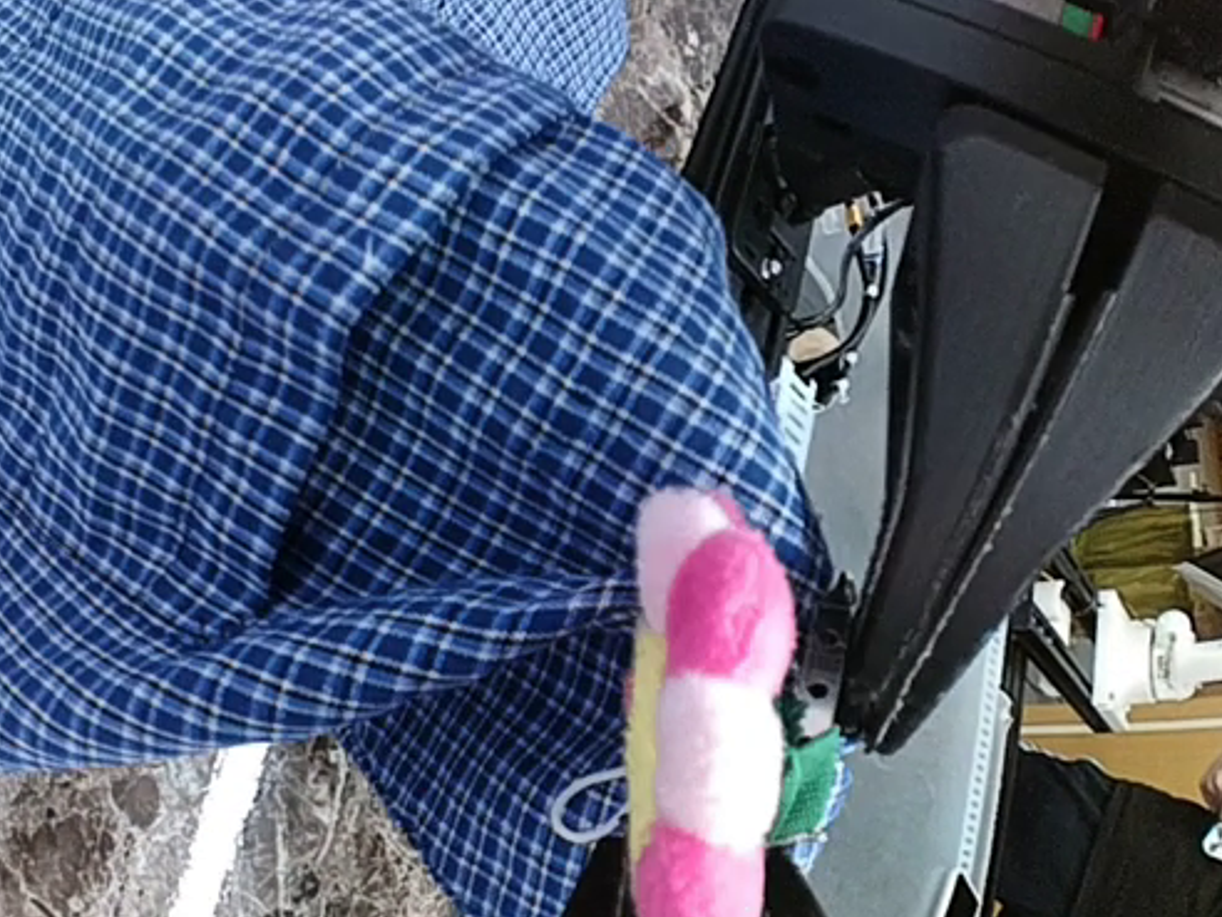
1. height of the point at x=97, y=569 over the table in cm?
11.0cm
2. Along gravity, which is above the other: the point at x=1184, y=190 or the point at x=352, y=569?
The point at x=1184, y=190
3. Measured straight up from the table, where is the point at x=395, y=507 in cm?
14.6cm
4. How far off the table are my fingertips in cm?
20.3cm
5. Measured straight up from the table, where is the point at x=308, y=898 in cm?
0.0cm
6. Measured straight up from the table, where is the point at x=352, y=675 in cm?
16.3cm
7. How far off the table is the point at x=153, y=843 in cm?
0.0cm
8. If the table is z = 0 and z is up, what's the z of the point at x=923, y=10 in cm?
24.2cm
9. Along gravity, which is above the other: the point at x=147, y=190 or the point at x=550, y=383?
The point at x=550, y=383
